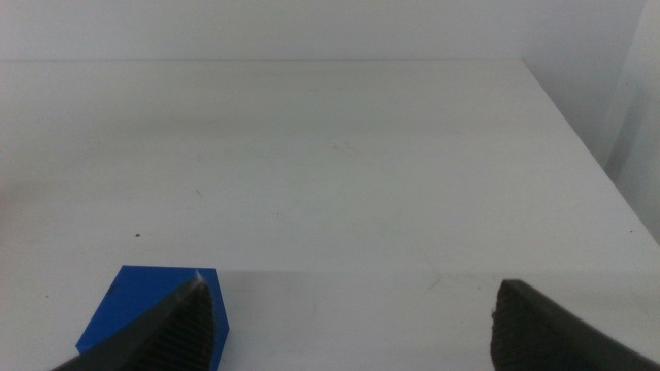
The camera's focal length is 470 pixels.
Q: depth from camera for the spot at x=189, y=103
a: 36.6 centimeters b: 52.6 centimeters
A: b
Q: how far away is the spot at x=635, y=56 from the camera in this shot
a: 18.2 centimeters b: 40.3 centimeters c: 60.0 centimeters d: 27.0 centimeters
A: c
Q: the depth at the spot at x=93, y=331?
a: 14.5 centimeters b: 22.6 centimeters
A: b
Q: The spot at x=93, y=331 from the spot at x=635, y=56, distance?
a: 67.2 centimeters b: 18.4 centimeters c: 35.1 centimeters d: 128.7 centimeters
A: a
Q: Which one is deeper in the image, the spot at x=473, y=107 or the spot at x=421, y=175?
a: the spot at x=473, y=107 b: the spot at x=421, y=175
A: a
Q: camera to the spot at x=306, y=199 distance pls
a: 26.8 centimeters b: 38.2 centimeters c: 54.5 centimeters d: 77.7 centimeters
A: b
